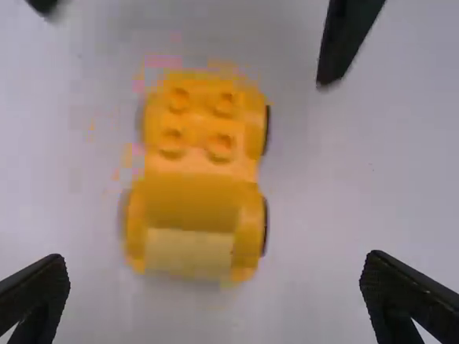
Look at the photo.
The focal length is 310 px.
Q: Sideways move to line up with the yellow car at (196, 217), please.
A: left: 0.3 inches
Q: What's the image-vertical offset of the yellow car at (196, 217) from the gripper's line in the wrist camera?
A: up: 0.3 inches
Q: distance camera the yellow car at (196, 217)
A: 4.1 inches
